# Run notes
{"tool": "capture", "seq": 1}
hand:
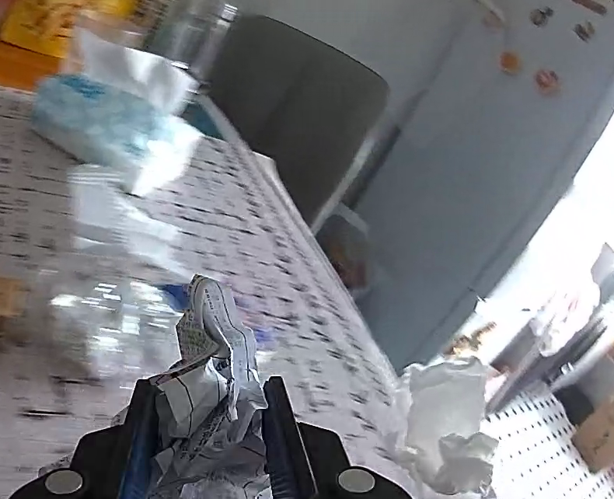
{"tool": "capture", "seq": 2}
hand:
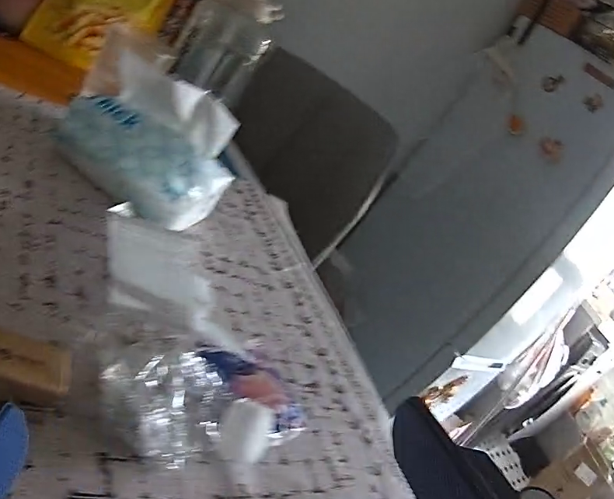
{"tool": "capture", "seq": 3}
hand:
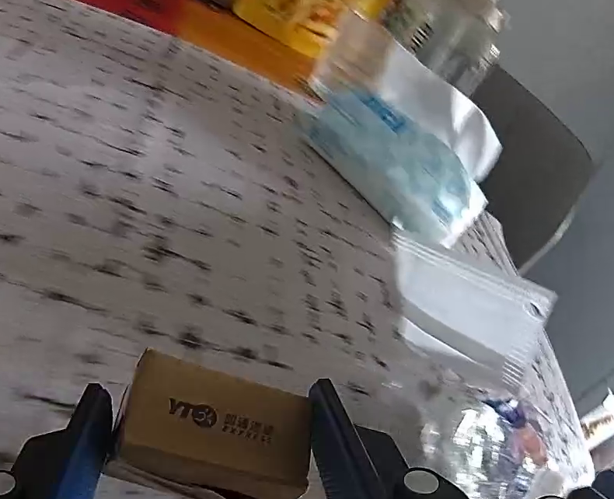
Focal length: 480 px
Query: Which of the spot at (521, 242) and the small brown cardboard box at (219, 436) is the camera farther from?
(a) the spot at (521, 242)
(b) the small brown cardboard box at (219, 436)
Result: a
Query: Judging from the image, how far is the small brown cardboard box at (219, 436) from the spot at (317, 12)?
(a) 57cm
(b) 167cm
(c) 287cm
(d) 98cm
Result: a
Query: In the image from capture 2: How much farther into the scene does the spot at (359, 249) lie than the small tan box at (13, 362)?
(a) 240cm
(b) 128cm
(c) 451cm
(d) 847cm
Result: b
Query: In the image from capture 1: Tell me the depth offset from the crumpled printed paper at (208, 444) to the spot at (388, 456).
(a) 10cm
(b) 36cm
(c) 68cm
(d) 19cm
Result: d
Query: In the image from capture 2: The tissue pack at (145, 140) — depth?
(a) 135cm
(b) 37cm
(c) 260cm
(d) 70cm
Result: b
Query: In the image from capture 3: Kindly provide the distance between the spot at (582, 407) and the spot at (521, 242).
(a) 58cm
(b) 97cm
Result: a
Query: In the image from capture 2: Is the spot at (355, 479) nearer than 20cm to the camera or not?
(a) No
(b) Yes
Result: a
